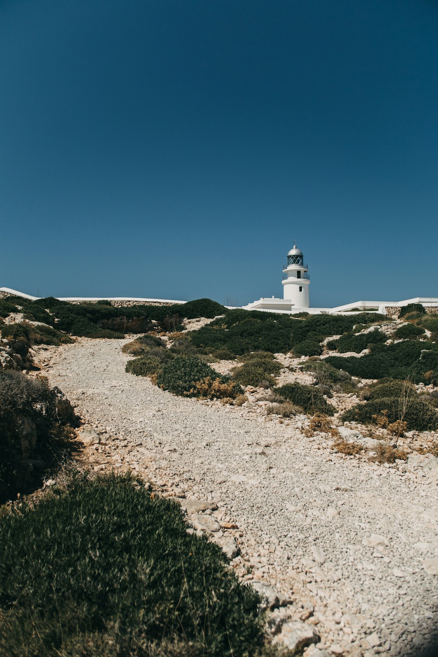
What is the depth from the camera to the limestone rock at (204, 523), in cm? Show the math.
Edge pixels: (188, 518), (219, 524)
True span across the view ≈ 38.6 cm
Span in pixels = √((219 − 188)² + (524 − 518)²) = 32 px
Focal length ≈ 350 px
Depth = focal length × true span / span in pixels = 350 × 38.6 / 32 = 422.2 cm
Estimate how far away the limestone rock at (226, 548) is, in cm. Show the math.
Edge pixels: (214, 536), (234, 557)
True span across the view ≈ 33.6 cm
Span in pixels = √((234 − 214)² + (557 − 536)²) = 29 px
Depth = focal length × true span / span in pixels = 350 × 33.6 / 29 = 405.5 cm
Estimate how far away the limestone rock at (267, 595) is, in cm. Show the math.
Edge pixels: (259, 581), (272, 608)
True span across the view ≈ 28.7 cm
Span in pixels = √((272 − 259)² + (608 − 581)²) = 30 px
Depth = focal length × true span / span in pixels = 350 × 28.7 / 30 = 334.8 cm
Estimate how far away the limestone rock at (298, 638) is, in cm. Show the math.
Edge pixels: (272, 644), (314, 626)
True span across the view ≈ 38.1 cm
Span in pixels = √((314 − 272)² + (644 − 626)²) = 46 px
Depth = focal length × true span / span in pixels = 350 × 38.1 / 46 = 289.9 cm
